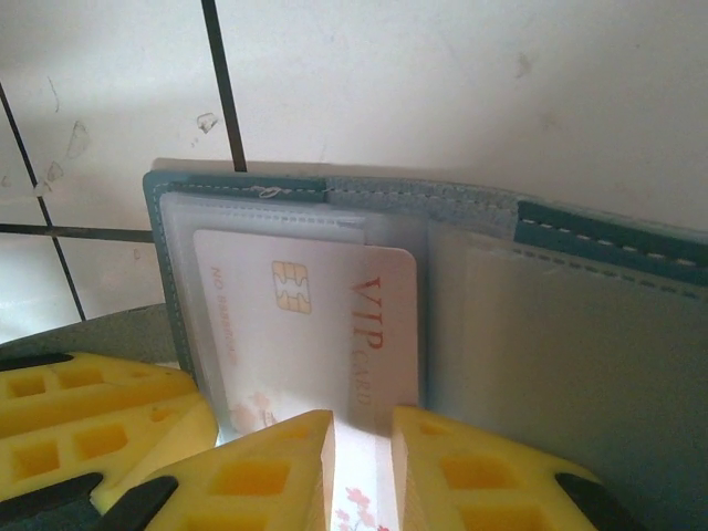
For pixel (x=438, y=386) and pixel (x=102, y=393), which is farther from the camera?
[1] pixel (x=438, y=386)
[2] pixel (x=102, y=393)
[2]
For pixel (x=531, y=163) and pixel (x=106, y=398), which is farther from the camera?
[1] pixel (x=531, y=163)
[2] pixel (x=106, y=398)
[2]
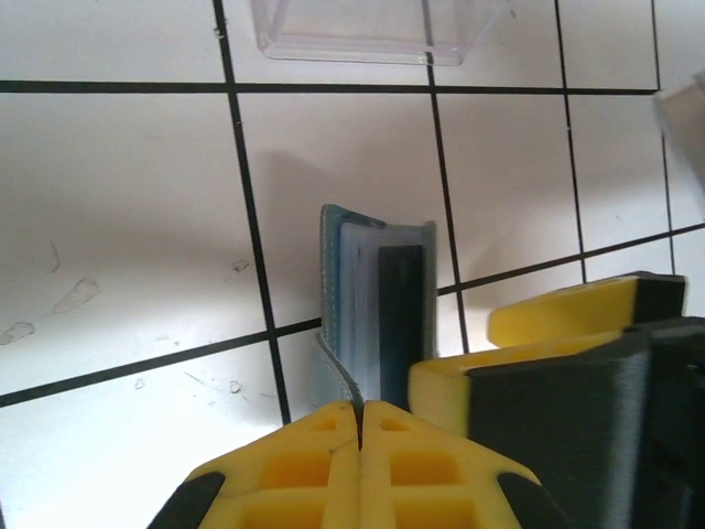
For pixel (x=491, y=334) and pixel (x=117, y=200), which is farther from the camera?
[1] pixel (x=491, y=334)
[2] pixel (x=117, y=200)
[1]
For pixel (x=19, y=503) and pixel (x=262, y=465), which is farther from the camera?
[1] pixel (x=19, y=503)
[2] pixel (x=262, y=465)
[1]
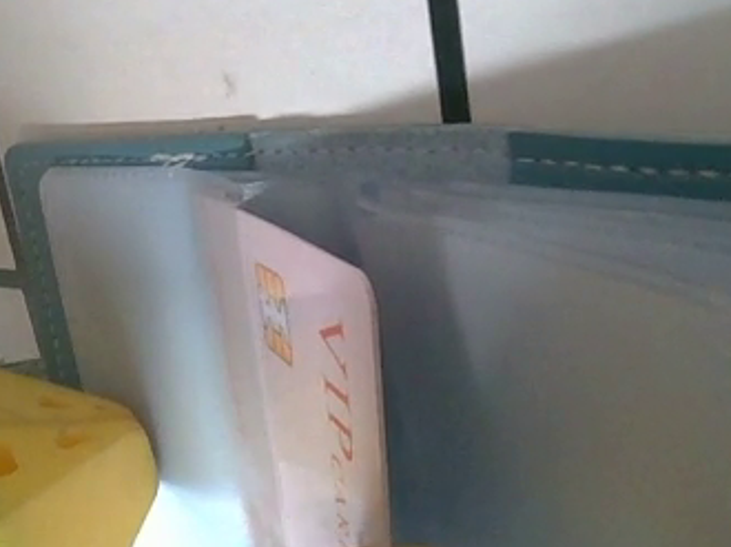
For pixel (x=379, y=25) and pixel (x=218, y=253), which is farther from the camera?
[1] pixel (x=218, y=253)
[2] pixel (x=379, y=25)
[1]
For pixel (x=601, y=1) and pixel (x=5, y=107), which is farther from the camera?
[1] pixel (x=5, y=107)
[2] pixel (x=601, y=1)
[1]
